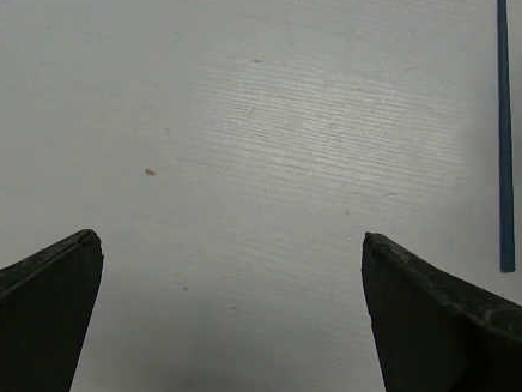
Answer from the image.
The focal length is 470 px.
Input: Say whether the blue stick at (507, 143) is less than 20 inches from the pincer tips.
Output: yes
